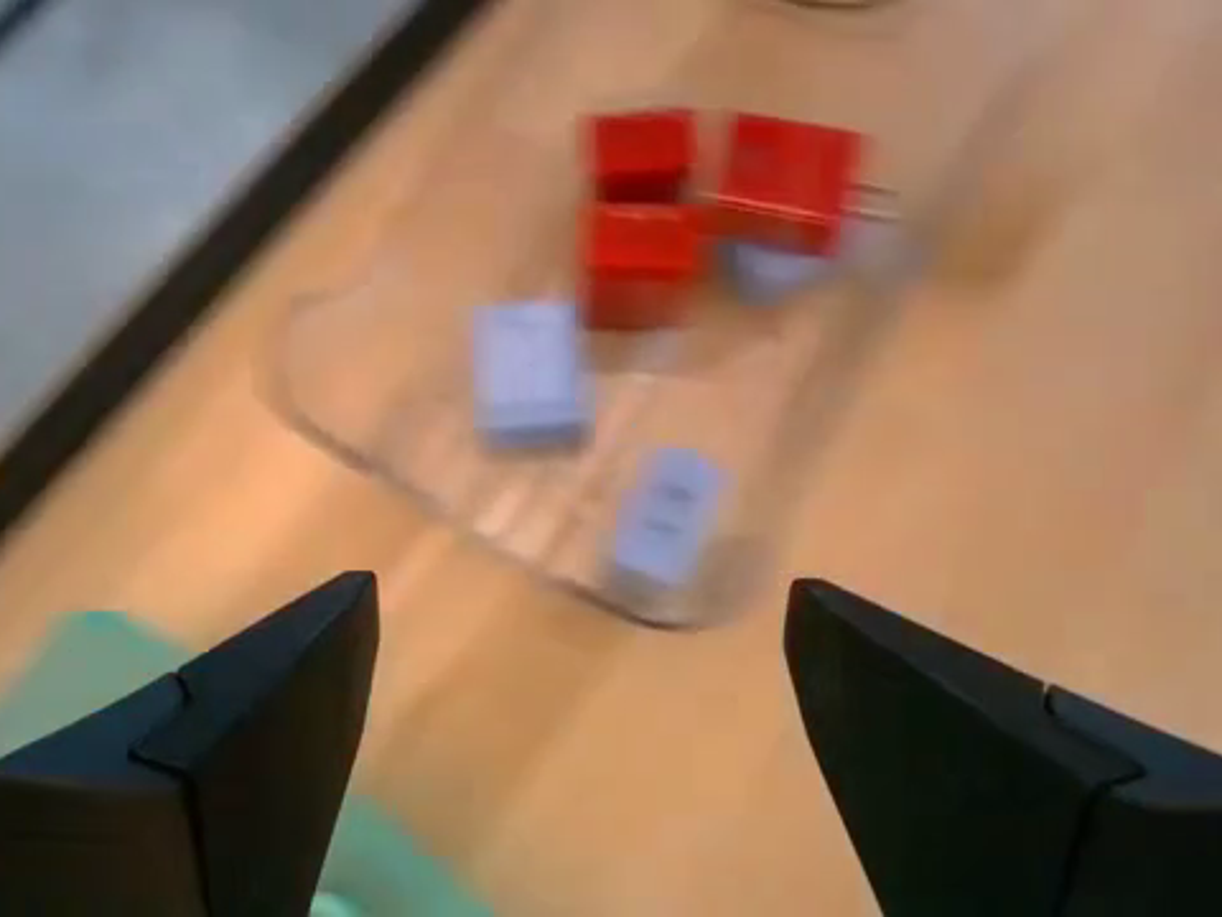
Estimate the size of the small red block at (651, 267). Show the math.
True size ≈ 4.5 cm
Endpoints: (584, 267), (701, 267)
Size in the image = 701 − 584 = 117 px
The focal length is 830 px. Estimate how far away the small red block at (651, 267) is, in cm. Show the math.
Depth = focal length × true size / size in the image = 830 × 4.5 / 117 = 31.9 cm
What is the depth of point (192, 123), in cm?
143.4
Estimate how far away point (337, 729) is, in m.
0.090
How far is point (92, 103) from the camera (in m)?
1.459
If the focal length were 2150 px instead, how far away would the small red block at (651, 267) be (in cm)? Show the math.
Depth = focal length × true size / size in the image = 2150 × 4.5 / 117 = 82.7 cm
